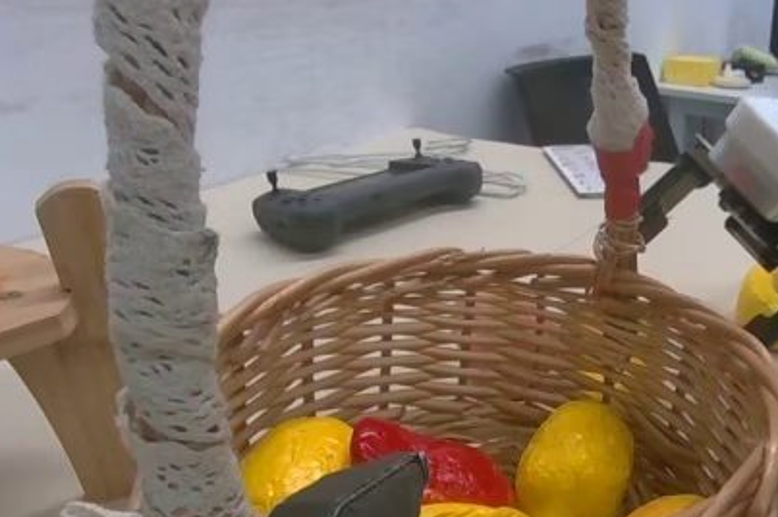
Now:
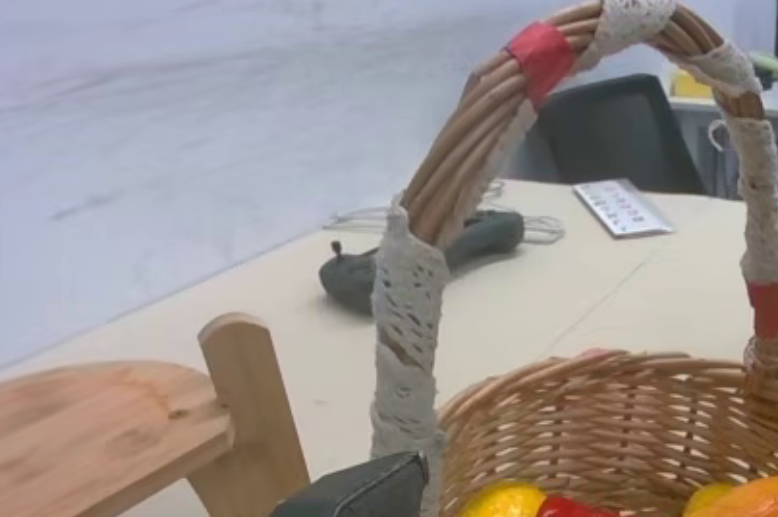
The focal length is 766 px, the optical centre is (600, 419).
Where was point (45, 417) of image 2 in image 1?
out of view
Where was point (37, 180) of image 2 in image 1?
out of view
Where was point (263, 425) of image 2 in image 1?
[114, 318]
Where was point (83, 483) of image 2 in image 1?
out of view
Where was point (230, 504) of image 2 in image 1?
[72, 407]
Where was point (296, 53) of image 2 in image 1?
out of view
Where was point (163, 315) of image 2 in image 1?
hidden
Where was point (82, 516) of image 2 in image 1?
out of view
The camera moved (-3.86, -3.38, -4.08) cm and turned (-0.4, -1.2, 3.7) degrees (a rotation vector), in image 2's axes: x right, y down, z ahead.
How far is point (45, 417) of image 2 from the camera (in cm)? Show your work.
Same point in image 1: out of view, so can't triangulate
Depth by eye ≈ 34.7 cm
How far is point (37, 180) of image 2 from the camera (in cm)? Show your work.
Same point in image 1: out of view, so can't triangulate
Depth by eye ≈ 58.8 cm
